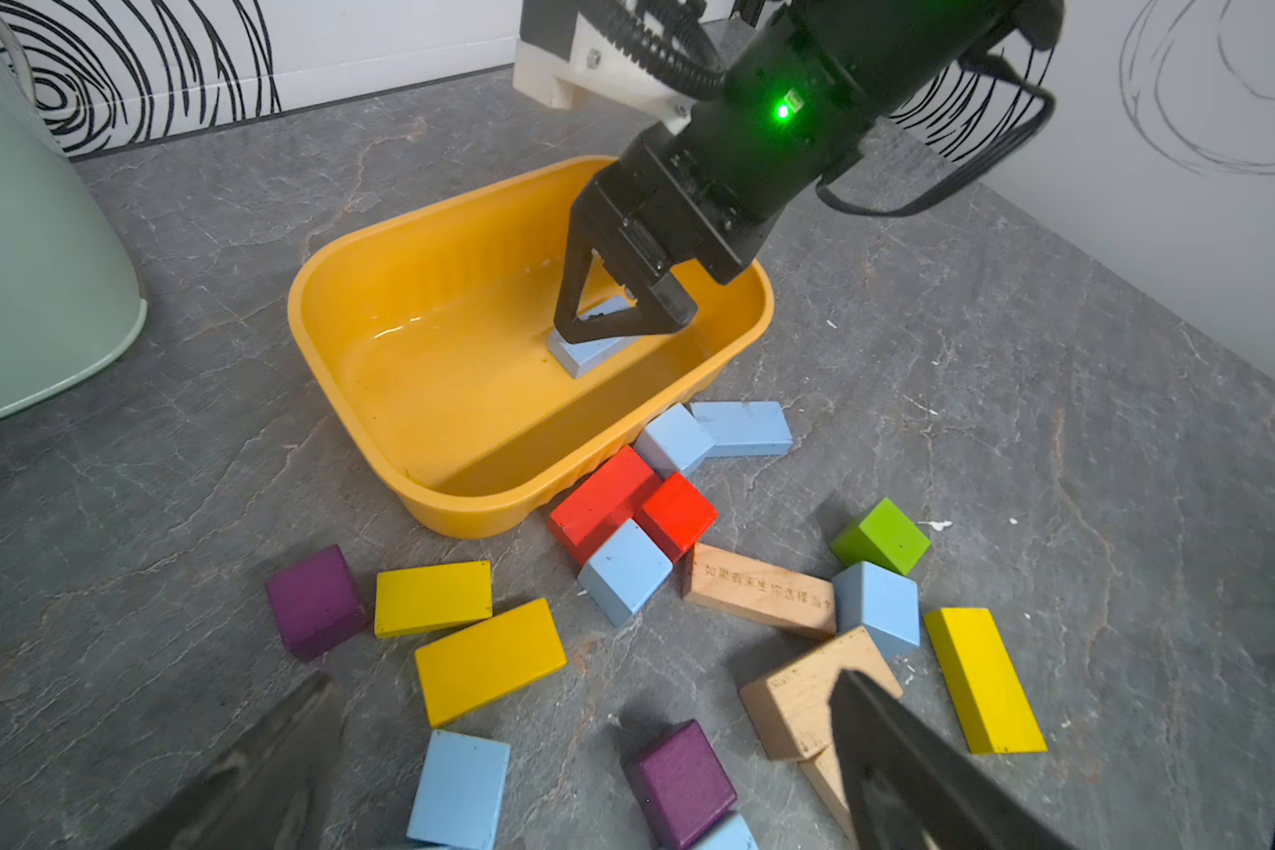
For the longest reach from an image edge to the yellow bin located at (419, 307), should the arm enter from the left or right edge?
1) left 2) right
2

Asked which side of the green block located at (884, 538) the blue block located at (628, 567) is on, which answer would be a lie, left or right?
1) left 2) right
2

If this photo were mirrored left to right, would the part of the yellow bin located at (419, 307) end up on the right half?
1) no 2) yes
2

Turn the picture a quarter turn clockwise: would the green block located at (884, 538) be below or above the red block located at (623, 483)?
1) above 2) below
2

